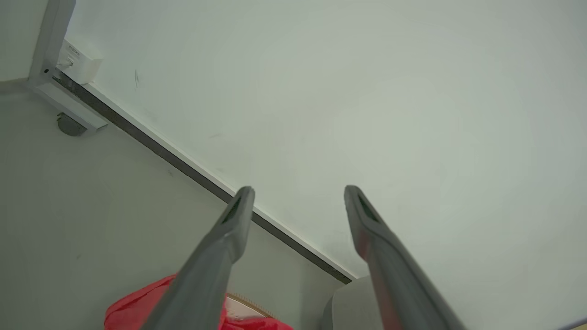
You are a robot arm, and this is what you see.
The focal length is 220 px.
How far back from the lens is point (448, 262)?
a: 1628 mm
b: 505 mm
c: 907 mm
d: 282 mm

c: 907 mm

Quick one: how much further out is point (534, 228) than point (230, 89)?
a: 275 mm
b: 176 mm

b: 176 mm

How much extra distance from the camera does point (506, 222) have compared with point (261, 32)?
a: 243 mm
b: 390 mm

a: 243 mm

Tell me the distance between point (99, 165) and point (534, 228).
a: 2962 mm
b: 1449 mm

b: 1449 mm

